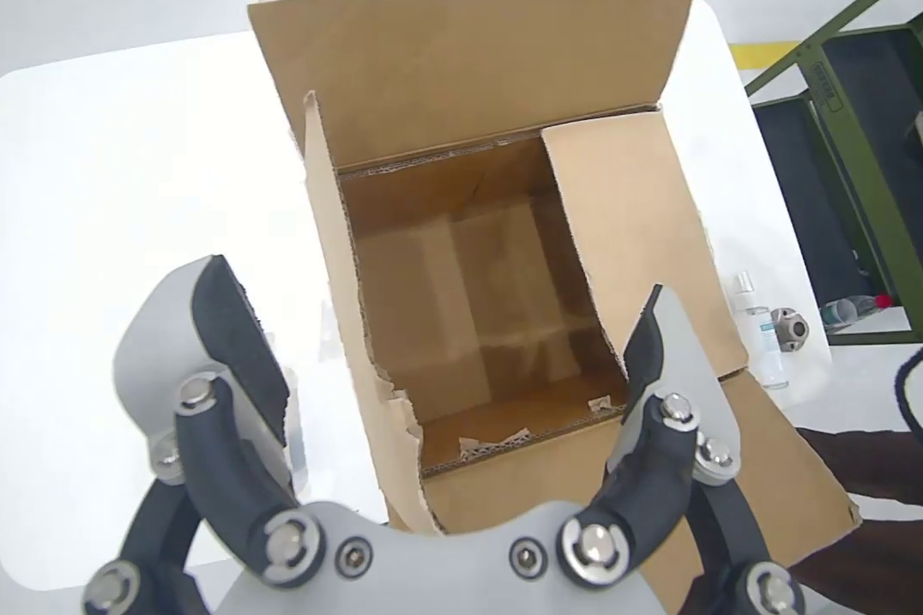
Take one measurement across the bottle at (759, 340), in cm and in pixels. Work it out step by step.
Physical size ~ 14.2 cm
Edges: (741, 271), (772, 389)
Size in pixels = sqrt((772 - 741)**2 + (389 - 271)**2) = 122 px
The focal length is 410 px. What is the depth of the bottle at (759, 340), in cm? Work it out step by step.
Depth = focal length * physical size / size in pixels = 410 * 14.2 / 122 = 47.7 cm
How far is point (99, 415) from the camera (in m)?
0.410
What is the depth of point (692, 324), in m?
0.324
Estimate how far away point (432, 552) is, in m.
0.060
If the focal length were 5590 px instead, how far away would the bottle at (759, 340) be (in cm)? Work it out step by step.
Depth = focal length * physical size / size in pixels = 5590 * 14.2 / 122 = 650.6 cm
